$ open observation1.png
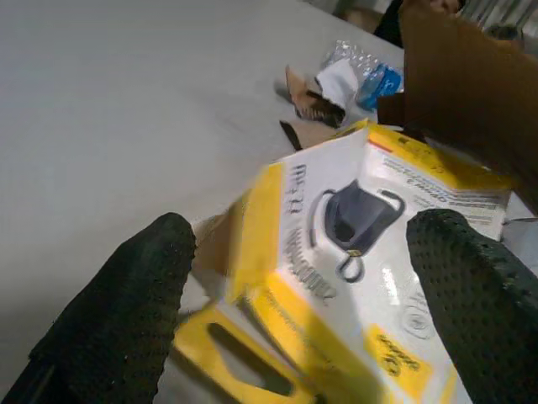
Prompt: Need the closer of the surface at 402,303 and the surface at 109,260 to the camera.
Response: surface at 109,260

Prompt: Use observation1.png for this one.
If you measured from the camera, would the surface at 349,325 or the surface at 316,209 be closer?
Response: surface at 349,325

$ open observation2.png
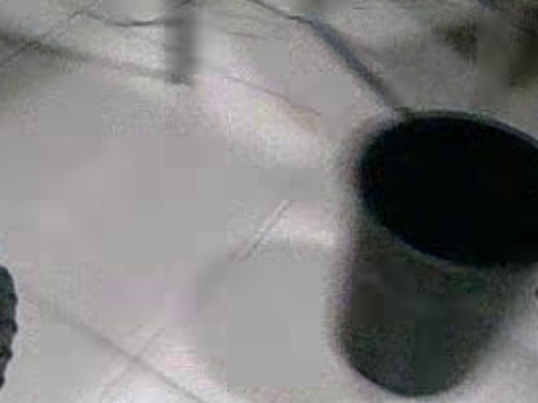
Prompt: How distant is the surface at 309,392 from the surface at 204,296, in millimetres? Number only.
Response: 192

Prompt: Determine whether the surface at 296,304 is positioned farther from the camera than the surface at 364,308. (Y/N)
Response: Y

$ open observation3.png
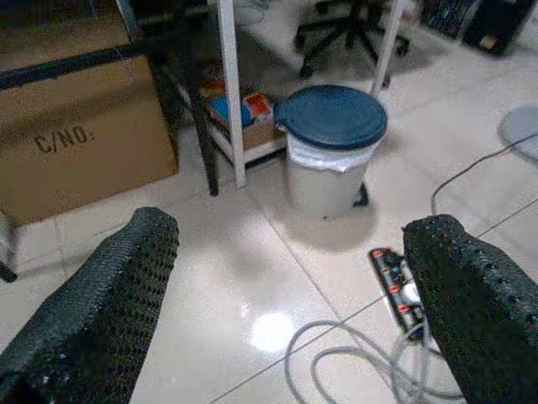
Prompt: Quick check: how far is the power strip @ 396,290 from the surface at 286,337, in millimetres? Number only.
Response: 297

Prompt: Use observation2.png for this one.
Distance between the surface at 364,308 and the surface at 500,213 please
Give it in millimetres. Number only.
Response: 192

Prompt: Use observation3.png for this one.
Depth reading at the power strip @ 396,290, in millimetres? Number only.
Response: 835

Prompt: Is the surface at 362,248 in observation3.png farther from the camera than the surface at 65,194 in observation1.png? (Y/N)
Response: Y

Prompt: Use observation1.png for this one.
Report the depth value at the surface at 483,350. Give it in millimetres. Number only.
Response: 67

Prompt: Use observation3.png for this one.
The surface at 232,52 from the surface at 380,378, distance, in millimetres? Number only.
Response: 785

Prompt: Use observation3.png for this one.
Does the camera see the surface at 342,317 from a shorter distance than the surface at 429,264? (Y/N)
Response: N

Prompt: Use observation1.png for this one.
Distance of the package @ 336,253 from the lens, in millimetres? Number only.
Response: 156

